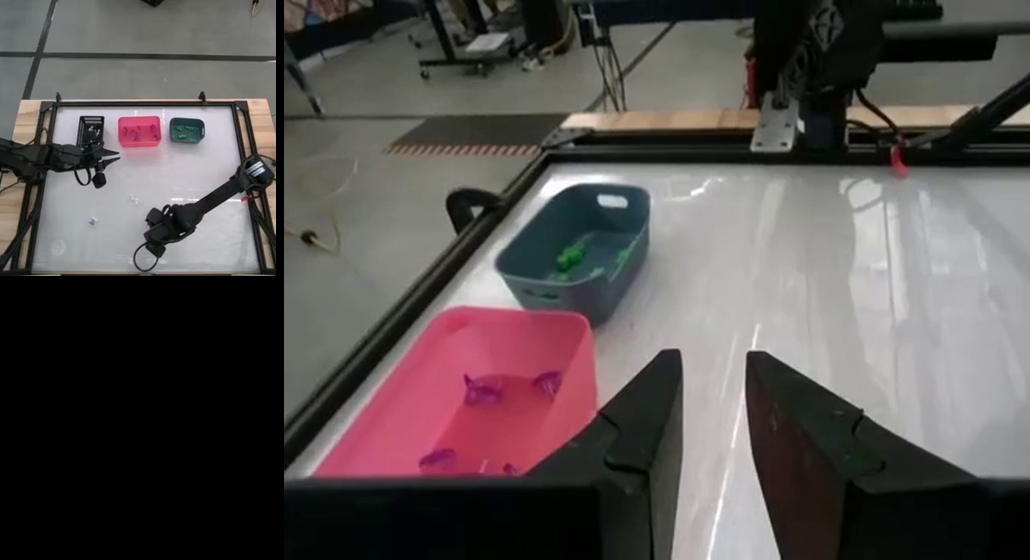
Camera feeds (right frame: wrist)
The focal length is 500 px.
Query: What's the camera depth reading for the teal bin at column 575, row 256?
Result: 0.508 meters
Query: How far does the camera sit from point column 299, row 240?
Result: 2.411 meters
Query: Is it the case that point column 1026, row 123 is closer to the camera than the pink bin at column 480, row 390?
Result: no
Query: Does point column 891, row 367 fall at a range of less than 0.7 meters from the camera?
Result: yes
